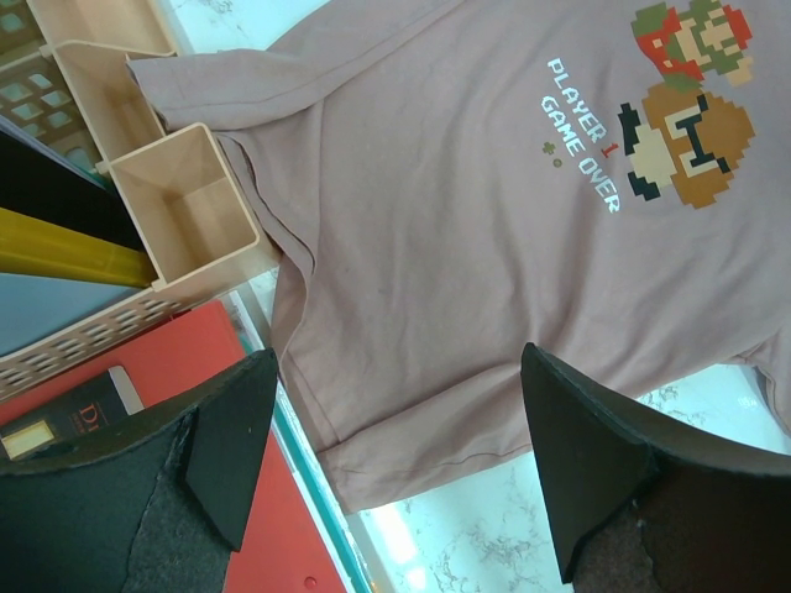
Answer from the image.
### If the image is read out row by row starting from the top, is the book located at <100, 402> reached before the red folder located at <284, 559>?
yes

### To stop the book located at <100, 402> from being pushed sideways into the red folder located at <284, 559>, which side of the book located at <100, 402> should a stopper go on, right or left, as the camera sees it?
right

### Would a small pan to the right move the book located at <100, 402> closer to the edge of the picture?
yes

